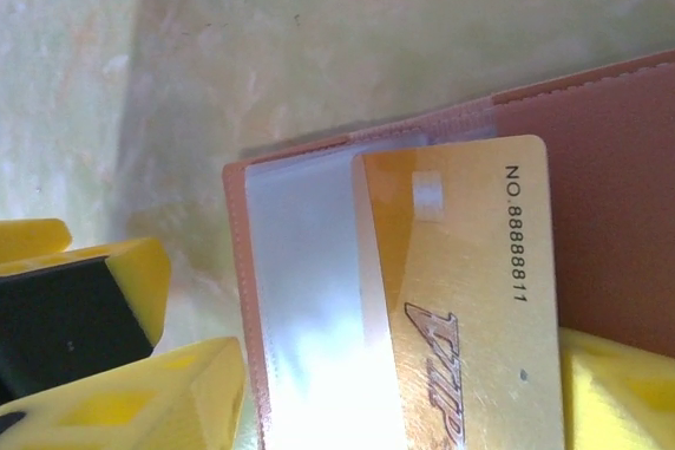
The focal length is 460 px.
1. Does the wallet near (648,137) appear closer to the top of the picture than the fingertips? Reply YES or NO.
YES.
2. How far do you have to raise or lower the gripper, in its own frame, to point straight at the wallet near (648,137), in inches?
Shift 1.7 inches up.
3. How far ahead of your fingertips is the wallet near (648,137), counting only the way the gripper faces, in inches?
Close to 0.3 inches.
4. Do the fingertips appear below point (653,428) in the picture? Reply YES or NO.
NO.
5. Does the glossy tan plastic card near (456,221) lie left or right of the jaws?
Right for the glossy tan plastic card near (456,221).
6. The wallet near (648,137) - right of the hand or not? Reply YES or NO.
YES
